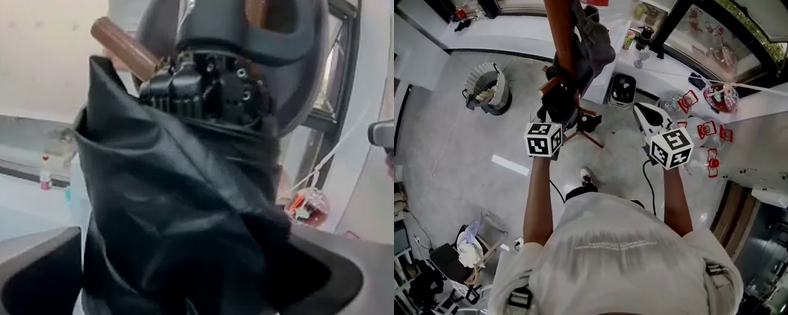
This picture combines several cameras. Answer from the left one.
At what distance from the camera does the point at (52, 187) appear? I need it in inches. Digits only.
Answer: 37.8
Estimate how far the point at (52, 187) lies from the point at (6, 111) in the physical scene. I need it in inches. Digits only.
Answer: 21.9
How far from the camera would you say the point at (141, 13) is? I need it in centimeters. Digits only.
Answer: 35.0
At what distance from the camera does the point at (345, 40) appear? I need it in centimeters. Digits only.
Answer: 109.2
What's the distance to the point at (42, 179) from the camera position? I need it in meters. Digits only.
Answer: 0.919
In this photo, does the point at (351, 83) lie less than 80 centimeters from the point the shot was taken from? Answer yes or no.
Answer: no
